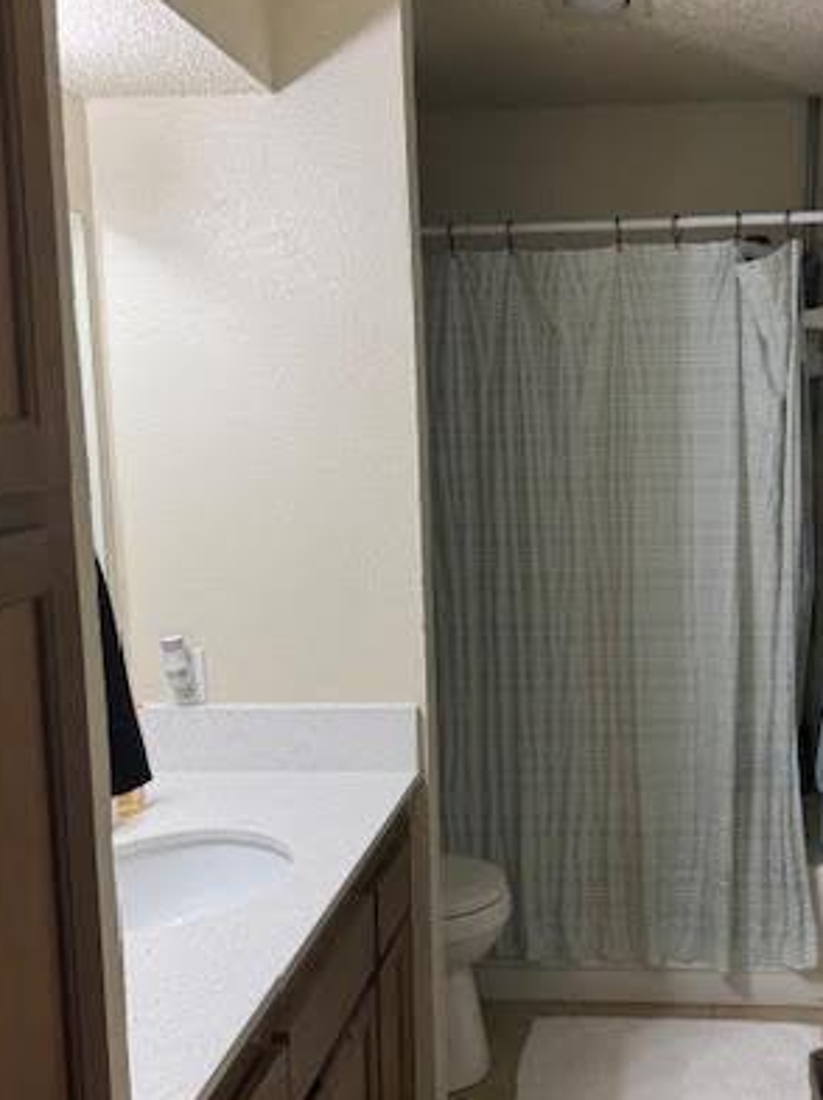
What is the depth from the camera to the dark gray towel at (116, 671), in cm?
166.3
